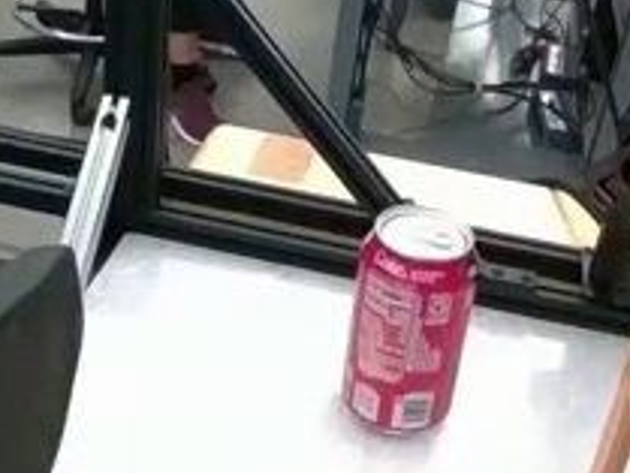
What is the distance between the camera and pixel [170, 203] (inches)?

About 28.9 inches.

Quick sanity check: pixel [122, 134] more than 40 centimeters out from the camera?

Yes.

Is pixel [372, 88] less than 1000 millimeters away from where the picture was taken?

No.

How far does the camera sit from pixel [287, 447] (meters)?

About 0.567 meters.

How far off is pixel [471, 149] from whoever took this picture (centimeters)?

About 262.6 centimeters.

